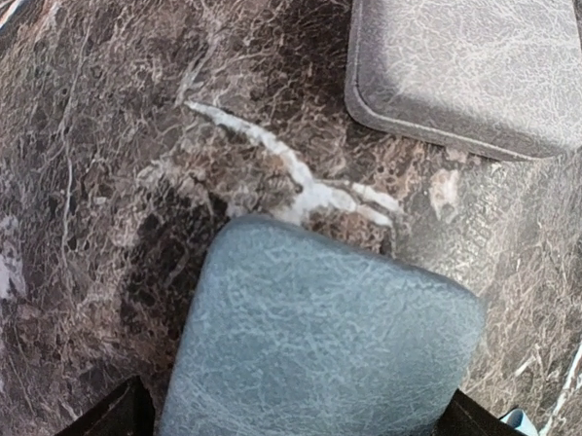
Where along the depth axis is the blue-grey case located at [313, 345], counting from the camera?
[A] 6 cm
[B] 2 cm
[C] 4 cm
[A] 6 cm
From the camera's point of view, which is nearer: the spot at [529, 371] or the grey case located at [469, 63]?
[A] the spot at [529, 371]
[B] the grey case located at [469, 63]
[B] the grey case located at [469, 63]
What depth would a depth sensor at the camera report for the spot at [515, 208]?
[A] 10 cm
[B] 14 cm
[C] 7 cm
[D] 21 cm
[A] 10 cm
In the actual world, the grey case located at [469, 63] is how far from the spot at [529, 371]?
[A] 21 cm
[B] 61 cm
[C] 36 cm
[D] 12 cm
[D] 12 cm
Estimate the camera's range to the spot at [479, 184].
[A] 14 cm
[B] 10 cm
[B] 10 cm
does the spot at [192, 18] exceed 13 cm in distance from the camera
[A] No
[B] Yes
[A] No
